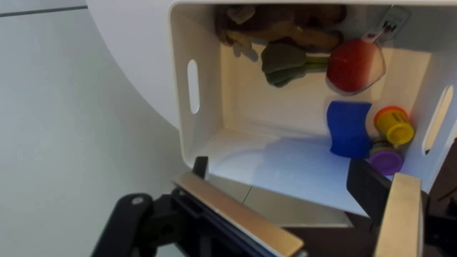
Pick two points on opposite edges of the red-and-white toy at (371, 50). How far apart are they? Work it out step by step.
Actual size ~ 6.2 cm
Opposite edges: (361, 37), (385, 70)
Size in the image = sqrt((385 - 361)**2 + (70 - 37)**2) = 41 px
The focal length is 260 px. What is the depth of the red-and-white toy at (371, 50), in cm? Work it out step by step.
Depth = focal length * actual size / size in the image = 260 * 6.2 / 41 = 39.3 cm
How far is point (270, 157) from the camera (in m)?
0.526
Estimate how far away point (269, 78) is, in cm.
48.6
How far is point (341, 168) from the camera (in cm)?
48.9
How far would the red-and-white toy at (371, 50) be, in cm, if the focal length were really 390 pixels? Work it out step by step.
Depth = focal length * actual size / size in the image = 390 * 6.2 / 41 = 59.0 cm
